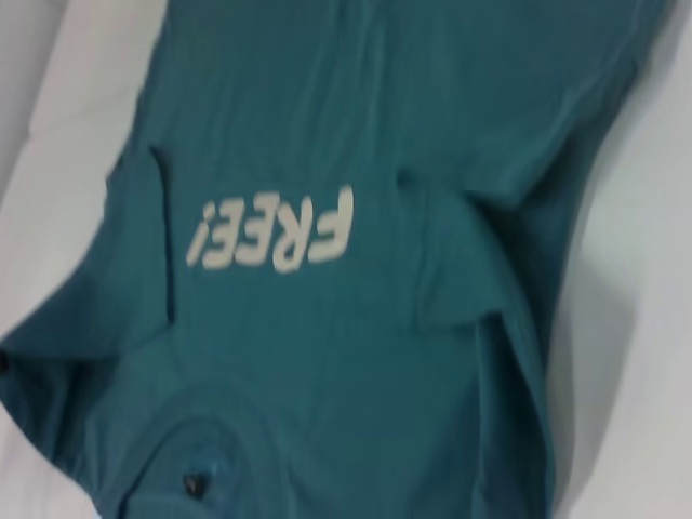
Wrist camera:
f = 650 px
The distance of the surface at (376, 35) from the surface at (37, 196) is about 52.8cm.
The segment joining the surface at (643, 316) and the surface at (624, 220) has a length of 4.5cm.
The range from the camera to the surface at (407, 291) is 35.5cm.
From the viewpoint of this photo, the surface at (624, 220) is 28.9cm away.
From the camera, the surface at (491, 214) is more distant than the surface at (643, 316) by 6.3cm.
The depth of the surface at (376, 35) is 44.7cm.
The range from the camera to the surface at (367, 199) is 40.2cm.
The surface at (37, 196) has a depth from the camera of 79.2cm.
